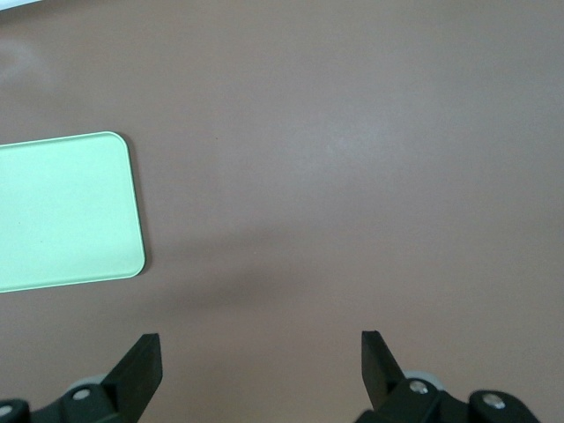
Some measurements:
- How far off is pixel [208, 407] from whoever took this picture?
a) 648 mm
b) 1010 mm
- a
- For this image, determine the depth of pixel [338, 103].
a) 594 mm
b) 412 mm
c) 856 mm
- a
- need distance pixel [191, 169] to pixel [470, 350]
a) 609 mm
b) 152 mm
c) 304 mm
- a
- Distance between pixel [337, 248] and pixel [543, 211] please
a) 169 mm
b) 815 mm
c) 371 mm
d) 1791 mm
- c
